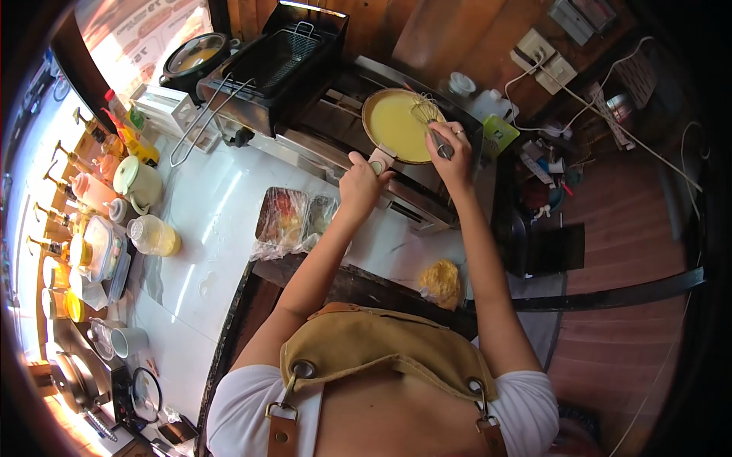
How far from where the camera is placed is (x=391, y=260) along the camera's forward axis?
0.58 meters

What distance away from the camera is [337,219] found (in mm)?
363

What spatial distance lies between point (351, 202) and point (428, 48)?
0.54 metres

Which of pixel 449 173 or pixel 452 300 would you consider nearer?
pixel 449 173

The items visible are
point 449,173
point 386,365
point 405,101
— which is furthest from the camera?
point 405,101

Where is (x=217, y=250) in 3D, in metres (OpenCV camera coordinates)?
(-0.353, 0.059, 0.505)

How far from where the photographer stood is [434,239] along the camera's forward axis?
60.0 centimetres

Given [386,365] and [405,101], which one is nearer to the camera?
[386,365]

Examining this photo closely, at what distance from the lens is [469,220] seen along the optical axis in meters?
0.36

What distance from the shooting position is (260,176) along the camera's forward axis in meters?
0.57

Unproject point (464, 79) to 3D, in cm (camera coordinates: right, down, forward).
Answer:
(29.2, -41.0, 51.6)

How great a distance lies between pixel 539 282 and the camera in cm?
101.5

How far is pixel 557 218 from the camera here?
3.361ft

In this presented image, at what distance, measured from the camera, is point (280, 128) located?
0.42 meters

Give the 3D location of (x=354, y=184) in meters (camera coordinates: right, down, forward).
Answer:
(-0.009, -0.067, 0.379)

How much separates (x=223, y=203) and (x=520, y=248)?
1541mm

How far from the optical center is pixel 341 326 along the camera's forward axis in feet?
0.78

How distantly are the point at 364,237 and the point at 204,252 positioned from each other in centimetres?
41.2

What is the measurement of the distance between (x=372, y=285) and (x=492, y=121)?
56.7cm

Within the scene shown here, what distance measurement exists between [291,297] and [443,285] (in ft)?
1.21

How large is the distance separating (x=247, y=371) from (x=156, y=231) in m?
0.38

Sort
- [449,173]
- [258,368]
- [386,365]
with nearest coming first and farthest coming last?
1. [258,368]
2. [386,365]
3. [449,173]
